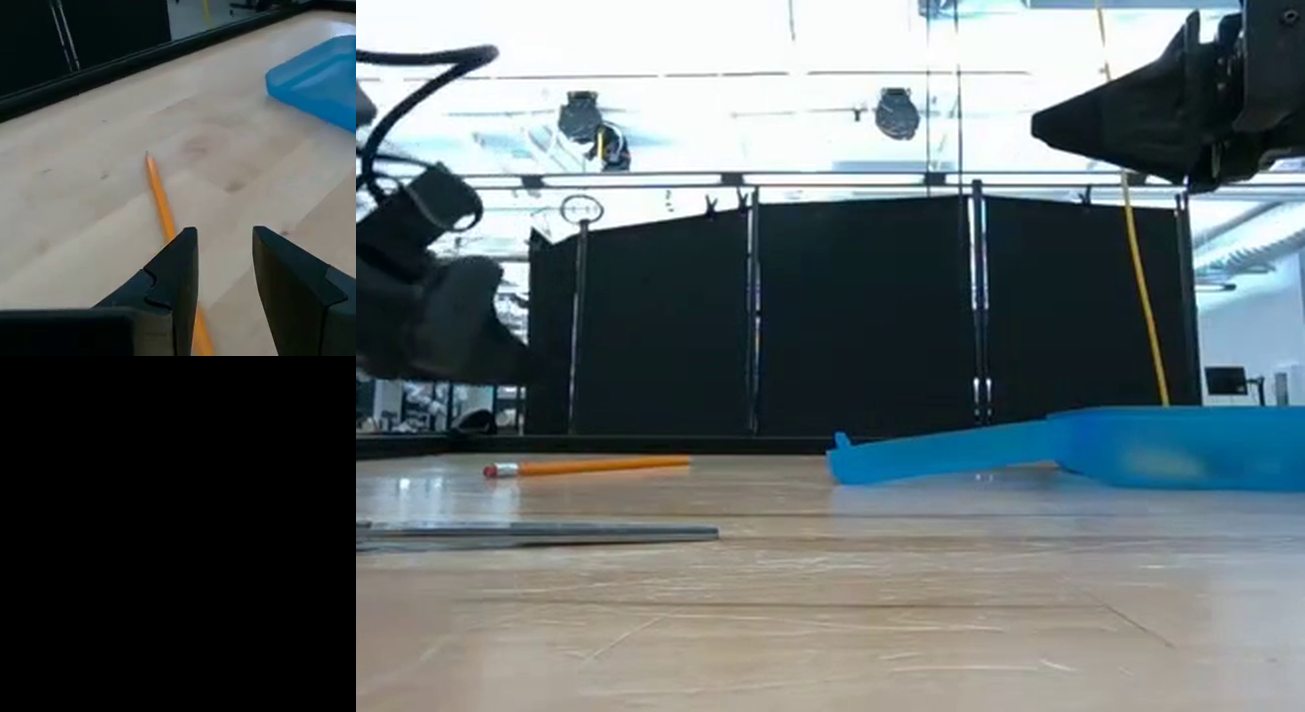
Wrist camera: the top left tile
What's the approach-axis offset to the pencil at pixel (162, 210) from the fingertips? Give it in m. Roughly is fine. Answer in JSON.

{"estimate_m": 0.10}

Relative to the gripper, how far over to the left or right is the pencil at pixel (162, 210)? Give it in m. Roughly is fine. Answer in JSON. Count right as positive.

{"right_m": -0.03}

